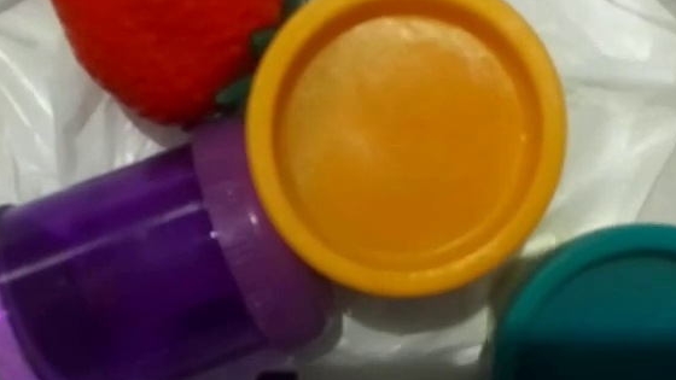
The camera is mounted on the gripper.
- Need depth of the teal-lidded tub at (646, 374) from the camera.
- 14.7 centimetres
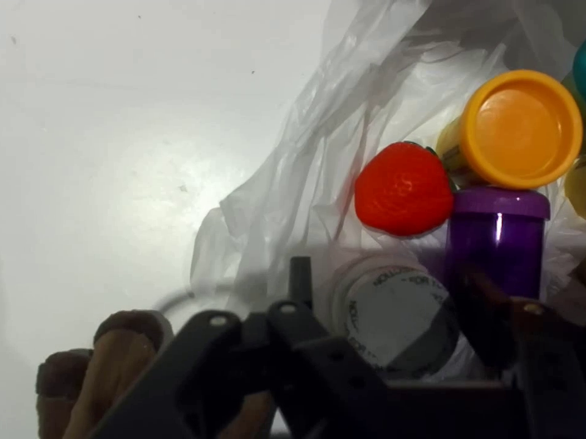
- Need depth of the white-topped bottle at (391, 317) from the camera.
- 15.6 centimetres
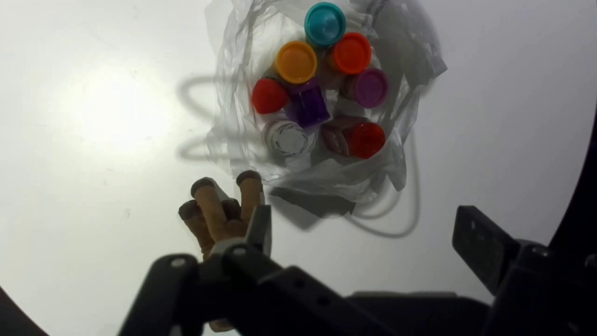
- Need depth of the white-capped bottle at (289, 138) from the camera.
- 40.3 centimetres
